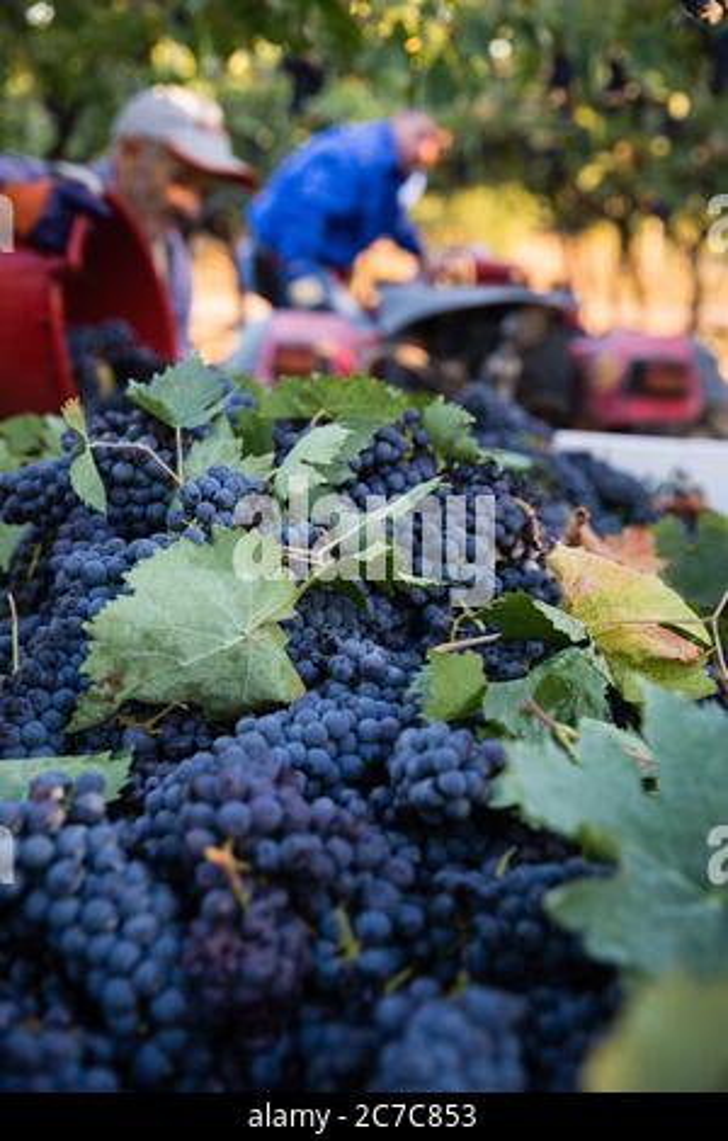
**I want to know how far the surface at (190, 960) is from the white sun hat at (185, 129). (in feet)**
approx. 8.0 ft

**What is the range offset of the white sun hat at (185, 129) behind the surface at (357, 494) in feet?**
approx. 5.8 ft

**Distance between the surface at (112, 501) and the surface at (168, 95) please
(in feet)**
approx. 6.7 ft

**The surface at (190, 960) — depth in feet?**
approx. 5.2 ft

**Quick one: depth of the surface at (168, 95) in feet?**
approx. 12.3 ft

**Quick one: depth of the surface at (112, 501) in feet?**
approx. 6.3 ft

